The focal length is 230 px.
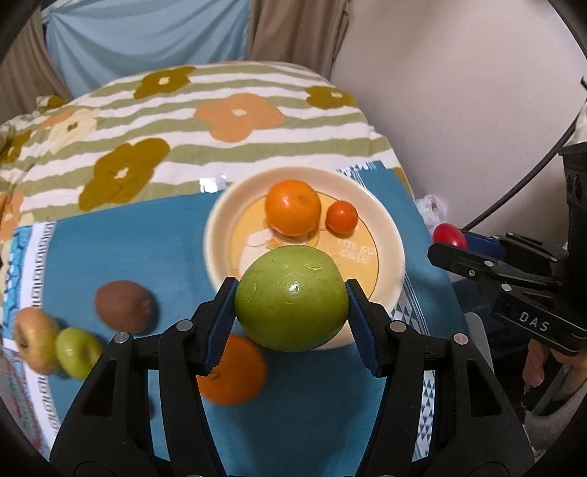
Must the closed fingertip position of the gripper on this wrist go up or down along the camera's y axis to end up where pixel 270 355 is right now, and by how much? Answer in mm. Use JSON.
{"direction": "down", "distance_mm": 82}

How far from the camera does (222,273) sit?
0.184 meters

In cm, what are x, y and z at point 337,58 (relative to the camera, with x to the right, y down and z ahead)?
(26.4, -96.5, 103.7)

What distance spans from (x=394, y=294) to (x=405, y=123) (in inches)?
33.12

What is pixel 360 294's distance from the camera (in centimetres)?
9.9

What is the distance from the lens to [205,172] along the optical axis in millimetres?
518

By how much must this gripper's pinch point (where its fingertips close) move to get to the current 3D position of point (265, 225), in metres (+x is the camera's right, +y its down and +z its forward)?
(-0.028, -0.034, 0.111)

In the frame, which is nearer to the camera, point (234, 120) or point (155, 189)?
point (155, 189)

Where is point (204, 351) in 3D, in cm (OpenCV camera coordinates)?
(-3.0, 4.3, 6.4)

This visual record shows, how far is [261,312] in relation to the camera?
0.286 ft

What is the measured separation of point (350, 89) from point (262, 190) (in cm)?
109.0

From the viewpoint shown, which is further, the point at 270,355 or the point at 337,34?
the point at 337,34

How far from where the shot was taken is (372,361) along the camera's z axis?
0.065 meters

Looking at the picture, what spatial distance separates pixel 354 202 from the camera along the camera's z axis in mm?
268

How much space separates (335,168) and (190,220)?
0.442m

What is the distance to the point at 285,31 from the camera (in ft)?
2.966

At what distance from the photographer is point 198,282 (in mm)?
200

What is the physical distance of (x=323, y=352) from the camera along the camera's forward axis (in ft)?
0.610

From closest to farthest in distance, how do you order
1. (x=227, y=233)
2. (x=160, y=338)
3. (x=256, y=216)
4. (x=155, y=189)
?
(x=160, y=338) < (x=227, y=233) < (x=256, y=216) < (x=155, y=189)

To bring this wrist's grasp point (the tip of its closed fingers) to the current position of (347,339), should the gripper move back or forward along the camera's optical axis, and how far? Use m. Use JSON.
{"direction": "forward", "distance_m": 0.033}

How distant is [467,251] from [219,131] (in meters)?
0.651

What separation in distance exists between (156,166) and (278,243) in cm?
44.6

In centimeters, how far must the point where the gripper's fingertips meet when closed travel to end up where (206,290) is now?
10.9

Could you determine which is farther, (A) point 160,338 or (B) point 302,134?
(B) point 302,134

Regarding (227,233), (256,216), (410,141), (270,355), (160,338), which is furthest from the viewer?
(410,141)

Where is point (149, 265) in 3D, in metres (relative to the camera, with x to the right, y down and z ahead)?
(-0.148, 0.042, 0.198)

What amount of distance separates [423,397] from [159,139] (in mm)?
778
